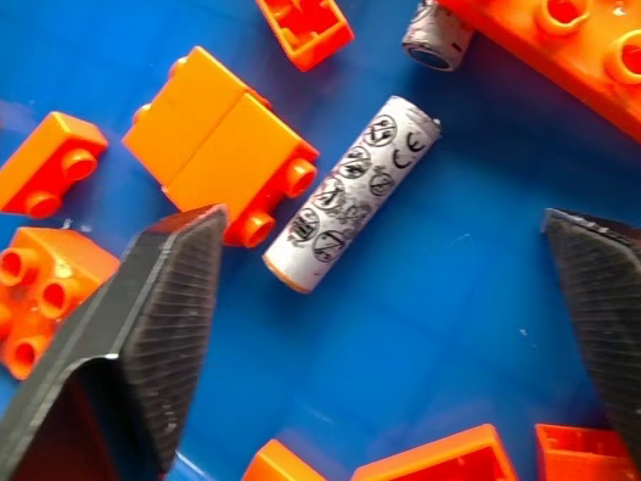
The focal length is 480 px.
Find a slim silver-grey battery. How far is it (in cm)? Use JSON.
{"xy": [401, 133], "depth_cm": 9.9}
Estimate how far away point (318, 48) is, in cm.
10.9
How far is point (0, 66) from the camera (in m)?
0.159
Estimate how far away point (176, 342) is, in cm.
7.0
